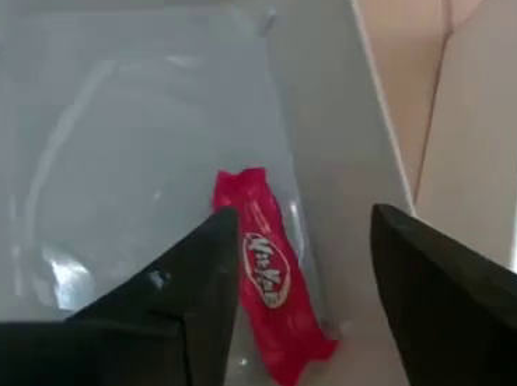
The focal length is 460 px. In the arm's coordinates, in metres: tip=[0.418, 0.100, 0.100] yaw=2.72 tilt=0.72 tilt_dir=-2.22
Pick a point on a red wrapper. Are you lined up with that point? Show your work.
Red wrapper: pixel (293, 341)
Where the gripper would land if lowered vertically: (262, 263)
Gap right in the picture ≈ 0.012 m
Gap up in the picture ≈ -0.030 m
Picture right, in the arm's axes = (cos(yaw), sin(yaw)) = (cos(2.72), sin(2.72)) = (-0.912, 0.409)
Picture up, in the arm's axes = (-sin(yaw), cos(yaw)) = (-0.409, -0.912)
Move = gap right · picture right + gap up · picture up = 0.012 · (-0.912, 0.409) + (-0.030) · (-0.409, -0.912) = (0.001, 0.032) m
New position = tip + move = (0.418, 0.100) + (0.001, 0.032) = (0.419, 0.132) m
Length of the move = √(0.001² + 0.032²) = 0.032 m
Lined up (within 0.02 m)? 0.032 ≥ 0.02, so no
